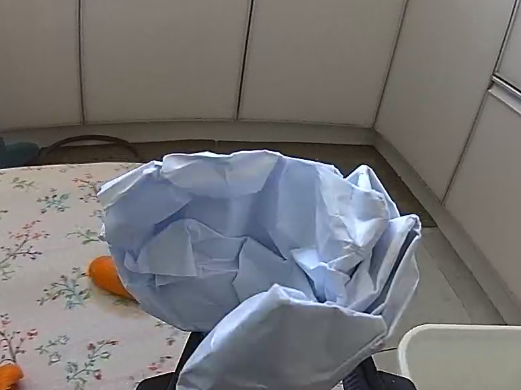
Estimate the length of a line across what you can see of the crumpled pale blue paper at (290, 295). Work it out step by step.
Real size ~ 5.9 cm
Edges: (228, 156), (332, 387)
Size in pixels = sqrt((332 - 228)**2 + (387 - 156)**2) = 253 px
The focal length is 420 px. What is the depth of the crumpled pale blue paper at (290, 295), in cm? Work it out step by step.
Distance from the camera = focal length * real size / size in pixels = 420 * 5.9 / 253 = 9.8 cm
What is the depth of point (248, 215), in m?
0.10
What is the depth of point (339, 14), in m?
0.92
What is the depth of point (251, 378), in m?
0.08
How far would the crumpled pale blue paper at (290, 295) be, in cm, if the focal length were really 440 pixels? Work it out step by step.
Distance from the camera = focal length * real size / size in pixels = 440 * 5.9 / 253 = 10.3 cm
